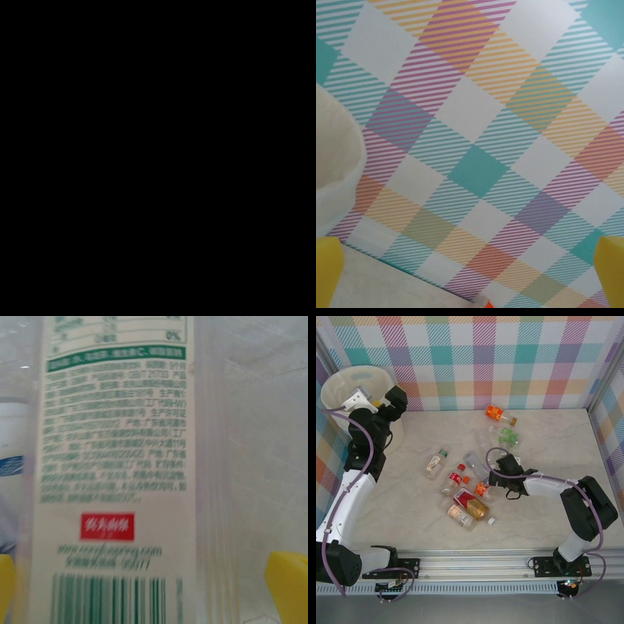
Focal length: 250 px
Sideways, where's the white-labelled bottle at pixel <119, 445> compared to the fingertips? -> Left 0.2 in.
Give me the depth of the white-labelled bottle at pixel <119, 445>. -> 2.3 in.
